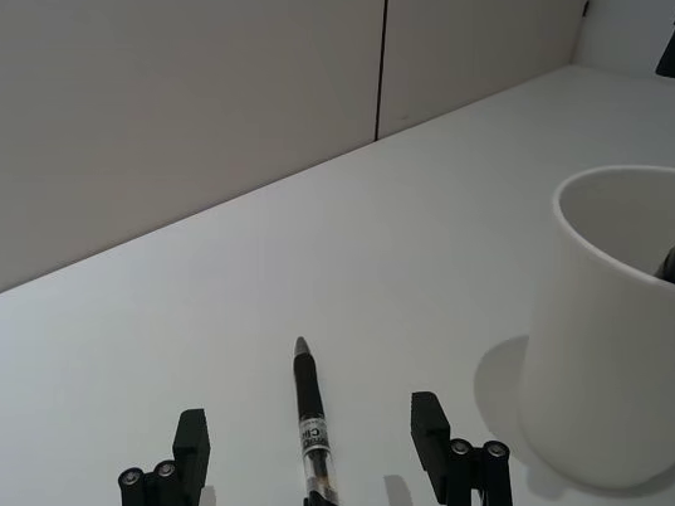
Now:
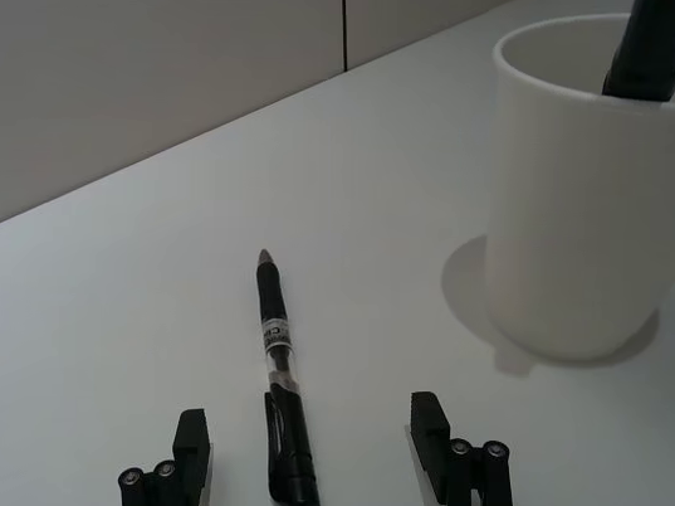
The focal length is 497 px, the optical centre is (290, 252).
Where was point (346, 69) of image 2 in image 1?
[378, 137]
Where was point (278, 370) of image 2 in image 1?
[317, 474]
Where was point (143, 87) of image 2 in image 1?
[189, 154]
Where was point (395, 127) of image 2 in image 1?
[426, 208]
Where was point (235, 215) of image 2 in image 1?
[271, 292]
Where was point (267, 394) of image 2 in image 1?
[306, 499]
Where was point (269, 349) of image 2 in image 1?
[308, 449]
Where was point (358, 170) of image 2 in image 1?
[391, 253]
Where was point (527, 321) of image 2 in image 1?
[561, 447]
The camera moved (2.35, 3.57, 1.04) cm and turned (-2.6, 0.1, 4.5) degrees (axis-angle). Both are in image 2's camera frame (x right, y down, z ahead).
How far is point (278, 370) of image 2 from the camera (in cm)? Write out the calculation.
Same point in image 1: (317, 474)
Lens distortion: small
With the camera's turn undone = (317, 474) rotated by (2.6, -0.1, -4.5) degrees = (332, 445)
Shift in y = 445 - 370 = 75 px
Pixels from centre = 445 - 252 = 193 px
Depth = (focal length · move down - pixels from centre · move ahead) / shift = (497 · 3.57 - 193 · 1.04) / 75 = (1774.29 - 200.72) / 75 = 1573.57 / 75 = 21.0 cm
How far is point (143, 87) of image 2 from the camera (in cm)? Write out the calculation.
Same point in image 1: (189, 154)
Lens distortion: small
With the camera's turn undone = (189, 154) rotated by (2.6, -0.1, -4.5) degrees = (179, 139)
Shift in y = 139 - 87 = 52 px
Pixels from centre = 139 - 252 = -113 px
Depth = (focal length · move down - pixels from centre · move ahead) / shift = (497 · 3.57 - (-113) · 1.04) / 52 = (1774.29 - (-117.52)) / 52 = 1891.81 / 52 = 36.4 cm
